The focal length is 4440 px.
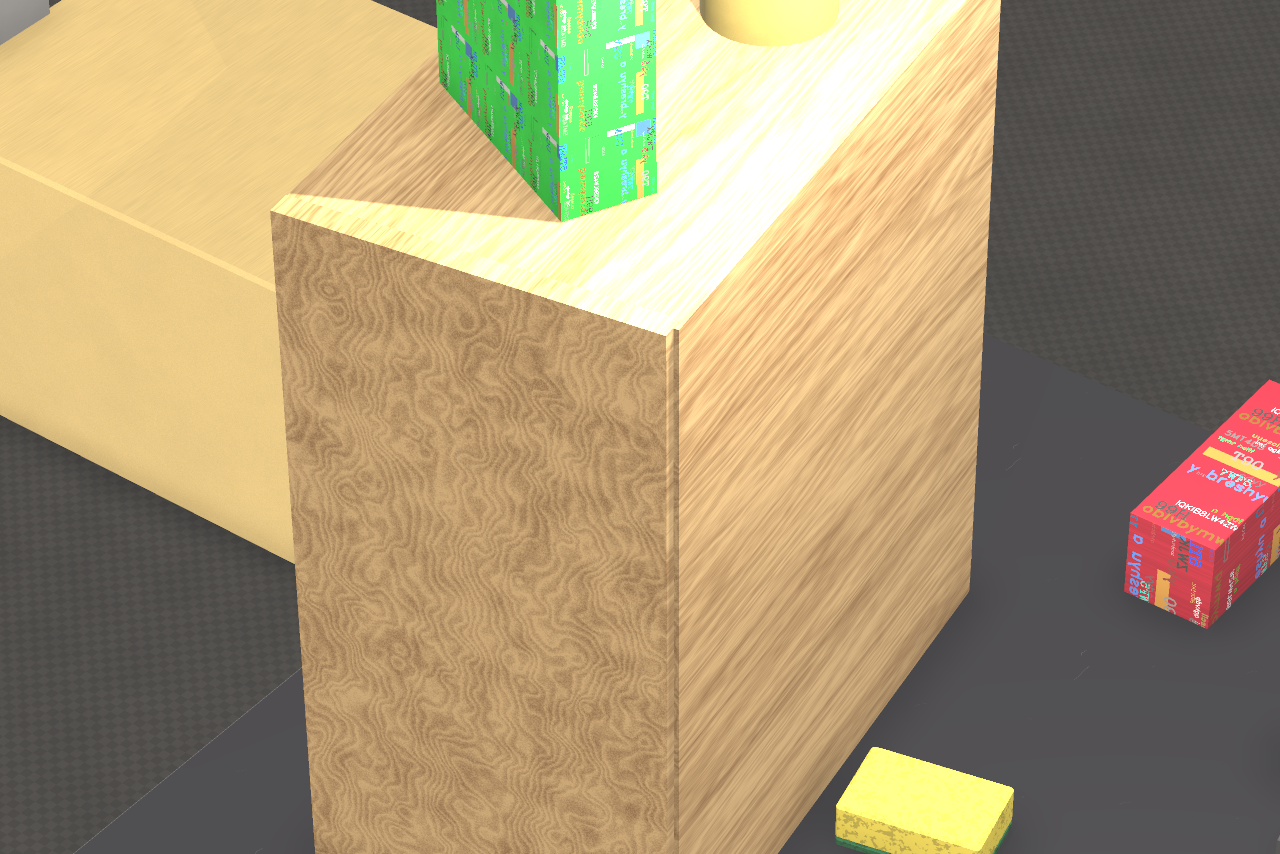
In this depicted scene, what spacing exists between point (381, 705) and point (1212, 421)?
1.65 meters

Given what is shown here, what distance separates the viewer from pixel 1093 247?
452.6 centimetres

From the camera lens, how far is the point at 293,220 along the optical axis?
8.593 feet

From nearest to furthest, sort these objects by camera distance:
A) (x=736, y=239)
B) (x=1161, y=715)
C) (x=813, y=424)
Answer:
(x=736, y=239)
(x=813, y=424)
(x=1161, y=715)

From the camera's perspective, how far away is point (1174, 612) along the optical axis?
10.316ft

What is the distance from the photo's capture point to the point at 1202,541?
3.09m

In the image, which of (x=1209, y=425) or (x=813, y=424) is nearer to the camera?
(x=813, y=424)

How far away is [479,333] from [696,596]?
219mm

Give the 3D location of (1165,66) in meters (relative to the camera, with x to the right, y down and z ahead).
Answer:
(0.566, -0.388, 4.785)

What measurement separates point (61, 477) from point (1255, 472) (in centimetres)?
147.2

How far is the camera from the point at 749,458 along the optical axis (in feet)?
8.84

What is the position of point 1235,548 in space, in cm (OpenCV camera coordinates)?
(41.8, 8.5, 311.8)

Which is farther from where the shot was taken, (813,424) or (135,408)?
(135,408)

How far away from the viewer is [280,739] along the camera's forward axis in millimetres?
3049

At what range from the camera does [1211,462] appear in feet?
10.38

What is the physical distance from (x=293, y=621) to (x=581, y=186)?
153.3 cm

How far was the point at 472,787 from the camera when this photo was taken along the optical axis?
2832mm
